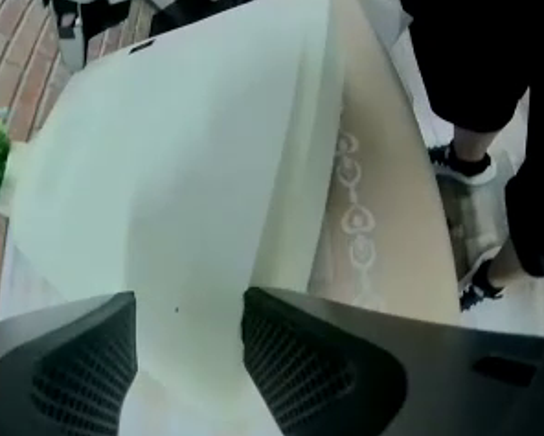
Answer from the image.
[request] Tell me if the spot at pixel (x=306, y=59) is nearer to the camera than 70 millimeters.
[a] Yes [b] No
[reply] [b] No
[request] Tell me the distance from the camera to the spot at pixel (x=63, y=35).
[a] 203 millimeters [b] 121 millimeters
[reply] [a] 203 millimeters
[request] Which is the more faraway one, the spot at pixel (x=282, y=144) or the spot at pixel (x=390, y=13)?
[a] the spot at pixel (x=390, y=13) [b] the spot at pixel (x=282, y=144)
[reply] [a] the spot at pixel (x=390, y=13)
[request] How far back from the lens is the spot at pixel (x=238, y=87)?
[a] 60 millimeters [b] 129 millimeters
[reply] [b] 129 millimeters
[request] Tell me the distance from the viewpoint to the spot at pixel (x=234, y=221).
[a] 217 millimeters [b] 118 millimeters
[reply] [b] 118 millimeters
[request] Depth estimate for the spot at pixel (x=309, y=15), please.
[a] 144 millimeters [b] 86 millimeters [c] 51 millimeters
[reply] [a] 144 millimeters
